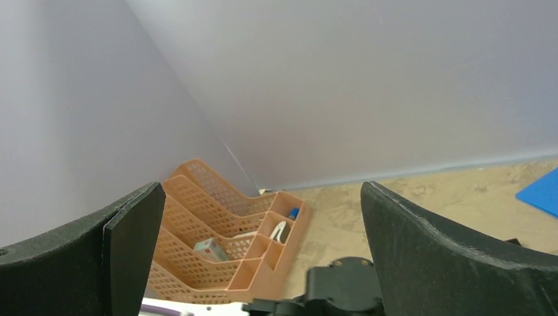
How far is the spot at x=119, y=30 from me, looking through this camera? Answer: Maybe 965 mm.
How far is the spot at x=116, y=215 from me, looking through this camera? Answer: Maybe 102 mm.
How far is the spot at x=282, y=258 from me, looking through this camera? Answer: Maybe 818 mm.
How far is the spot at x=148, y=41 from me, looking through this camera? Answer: Maybe 1028 mm.
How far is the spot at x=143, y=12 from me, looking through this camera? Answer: Maybe 982 mm.
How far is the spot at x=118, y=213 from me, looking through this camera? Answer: Maybe 103 mm.
